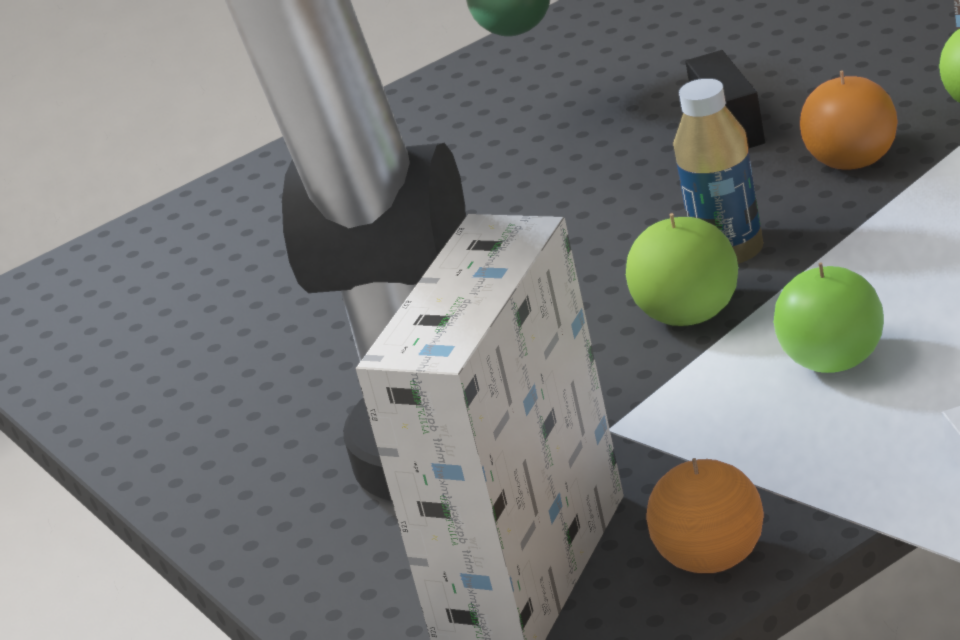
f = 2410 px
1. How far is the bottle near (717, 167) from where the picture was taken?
5.4 ft.
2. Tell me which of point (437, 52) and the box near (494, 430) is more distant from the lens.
Point (437, 52).
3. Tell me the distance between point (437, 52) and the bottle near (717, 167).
6.3 ft.
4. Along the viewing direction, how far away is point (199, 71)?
12.0 ft.
